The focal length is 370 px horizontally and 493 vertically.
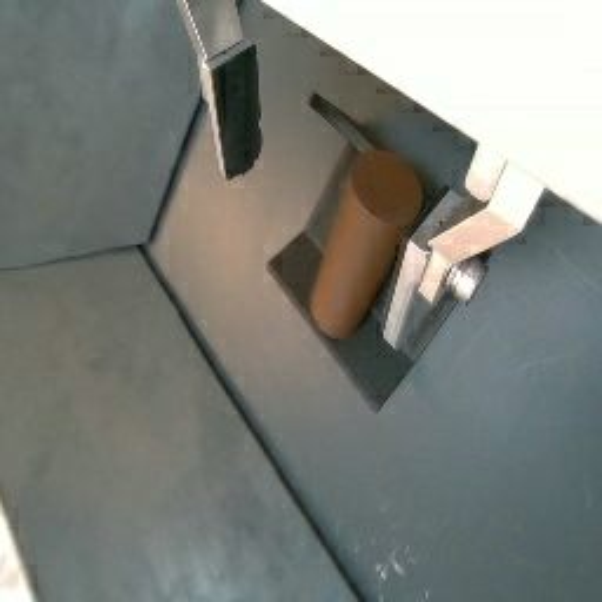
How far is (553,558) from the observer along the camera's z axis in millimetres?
237

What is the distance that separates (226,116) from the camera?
147 mm

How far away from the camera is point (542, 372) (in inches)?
9.14

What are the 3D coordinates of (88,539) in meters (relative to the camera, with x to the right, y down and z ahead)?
(-0.182, 0.158, 0.321)

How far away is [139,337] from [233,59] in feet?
0.99

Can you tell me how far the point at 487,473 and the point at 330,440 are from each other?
12.2cm

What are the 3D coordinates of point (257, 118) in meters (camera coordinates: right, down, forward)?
(-0.016, -0.058, 0.156)

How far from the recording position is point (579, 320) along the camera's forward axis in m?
0.22

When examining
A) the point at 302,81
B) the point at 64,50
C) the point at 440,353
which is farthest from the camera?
the point at 64,50

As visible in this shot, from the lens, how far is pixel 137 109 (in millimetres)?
357

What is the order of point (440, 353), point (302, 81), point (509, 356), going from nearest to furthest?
1. point (509, 356)
2. point (440, 353)
3. point (302, 81)

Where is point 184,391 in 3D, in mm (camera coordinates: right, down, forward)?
(-110, 68, 366)

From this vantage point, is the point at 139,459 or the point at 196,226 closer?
the point at 139,459

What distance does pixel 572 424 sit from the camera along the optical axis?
0.23 m

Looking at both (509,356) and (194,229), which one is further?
(194,229)

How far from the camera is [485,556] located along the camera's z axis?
259 mm

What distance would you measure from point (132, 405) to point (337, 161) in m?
0.26

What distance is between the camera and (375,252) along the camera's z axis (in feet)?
0.66

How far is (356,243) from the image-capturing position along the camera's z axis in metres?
0.20

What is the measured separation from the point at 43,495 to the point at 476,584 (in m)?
0.37

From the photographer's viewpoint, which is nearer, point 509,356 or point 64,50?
point 509,356

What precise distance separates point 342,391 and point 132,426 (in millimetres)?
205

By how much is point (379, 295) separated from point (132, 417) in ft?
0.83
